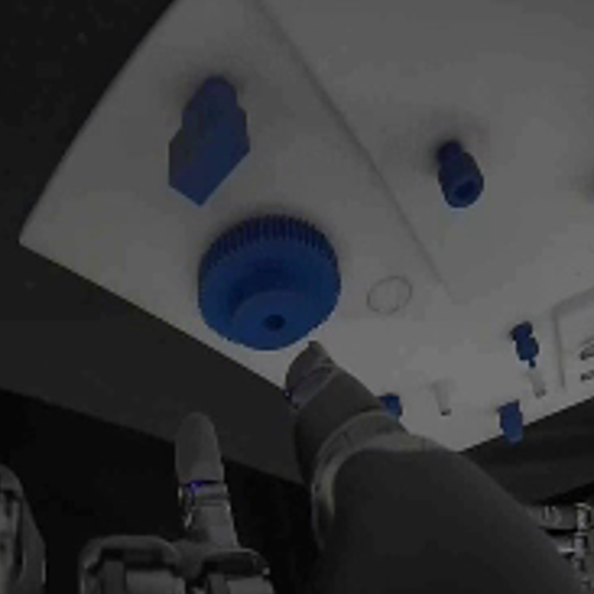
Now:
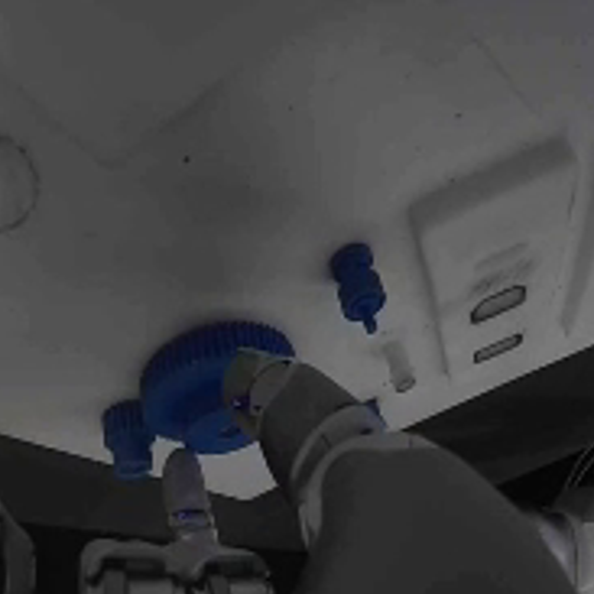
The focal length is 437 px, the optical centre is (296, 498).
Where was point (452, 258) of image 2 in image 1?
[571, 330]
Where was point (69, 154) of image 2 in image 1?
[427, 287]
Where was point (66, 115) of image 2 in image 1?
[436, 277]
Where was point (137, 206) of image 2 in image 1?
[442, 307]
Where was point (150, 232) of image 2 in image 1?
[442, 317]
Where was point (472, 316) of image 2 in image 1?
[581, 355]
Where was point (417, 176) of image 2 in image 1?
[557, 296]
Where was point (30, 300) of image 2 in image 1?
[377, 339]
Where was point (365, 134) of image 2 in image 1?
[538, 284]
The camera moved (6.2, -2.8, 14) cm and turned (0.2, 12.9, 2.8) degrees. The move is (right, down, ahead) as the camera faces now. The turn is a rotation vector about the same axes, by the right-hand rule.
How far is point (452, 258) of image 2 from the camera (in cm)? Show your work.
Match in image 1: (571, 330)
Lens distortion: too large to triangulate
Depth by eye ≈ 13.1 cm
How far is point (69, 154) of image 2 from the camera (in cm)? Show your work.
Match in image 1: (427, 287)
Lens distortion: too large to triangulate
Depth by eye ≈ 7.3 cm
